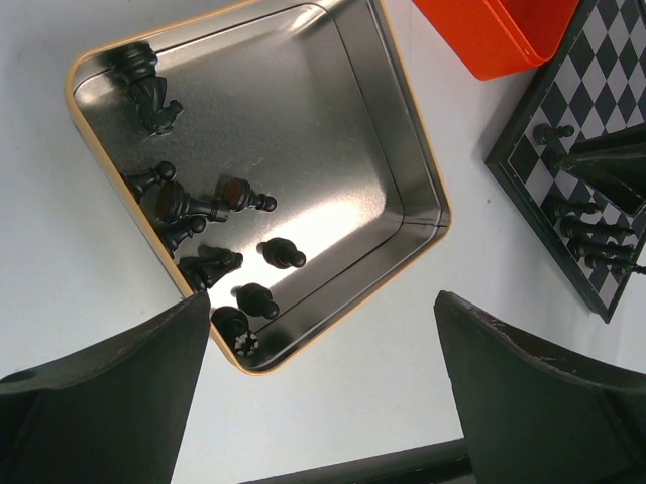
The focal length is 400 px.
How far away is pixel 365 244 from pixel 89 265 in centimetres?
18.8

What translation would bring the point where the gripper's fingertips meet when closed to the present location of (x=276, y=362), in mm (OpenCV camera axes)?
(-27, 49, 75)

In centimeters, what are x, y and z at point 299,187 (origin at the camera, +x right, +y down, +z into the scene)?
(-1.9, -4.0, 27.6)

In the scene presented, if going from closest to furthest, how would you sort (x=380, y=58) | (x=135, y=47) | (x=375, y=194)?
(x=135, y=47) → (x=380, y=58) → (x=375, y=194)

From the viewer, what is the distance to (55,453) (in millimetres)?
66

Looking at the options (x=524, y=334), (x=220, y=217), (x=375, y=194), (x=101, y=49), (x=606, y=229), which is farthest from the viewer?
(x=606, y=229)

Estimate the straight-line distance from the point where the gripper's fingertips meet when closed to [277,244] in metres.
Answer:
0.121

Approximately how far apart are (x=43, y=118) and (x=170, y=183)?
6.9cm

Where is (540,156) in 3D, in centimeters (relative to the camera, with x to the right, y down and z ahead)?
(21.3, -8.8, 39.0)

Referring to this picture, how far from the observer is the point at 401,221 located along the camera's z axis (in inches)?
12.80

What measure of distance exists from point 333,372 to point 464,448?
21.0 centimetres

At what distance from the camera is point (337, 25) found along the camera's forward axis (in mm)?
271

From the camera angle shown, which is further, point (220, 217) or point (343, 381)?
point (343, 381)

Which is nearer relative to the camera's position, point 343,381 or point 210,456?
point 210,456

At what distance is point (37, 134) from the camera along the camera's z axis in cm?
20.2

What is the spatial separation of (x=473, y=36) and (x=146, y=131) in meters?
0.265

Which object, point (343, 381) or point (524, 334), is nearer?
point (524, 334)

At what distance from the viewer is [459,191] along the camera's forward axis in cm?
36.6

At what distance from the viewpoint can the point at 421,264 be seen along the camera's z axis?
351 mm

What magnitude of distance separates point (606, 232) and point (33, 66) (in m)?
0.521

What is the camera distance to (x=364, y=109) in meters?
0.294

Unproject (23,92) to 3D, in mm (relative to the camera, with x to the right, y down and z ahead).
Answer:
(-153, -77, 197)

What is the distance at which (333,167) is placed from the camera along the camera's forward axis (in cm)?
28.8

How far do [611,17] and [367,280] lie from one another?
0.424 meters

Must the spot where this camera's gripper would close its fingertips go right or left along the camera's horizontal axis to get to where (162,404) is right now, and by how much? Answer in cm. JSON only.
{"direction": "left", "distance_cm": 4.3}

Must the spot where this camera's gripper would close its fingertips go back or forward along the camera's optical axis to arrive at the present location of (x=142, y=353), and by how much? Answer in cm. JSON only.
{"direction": "back", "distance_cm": 5.3}

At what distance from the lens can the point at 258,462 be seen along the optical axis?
291 millimetres
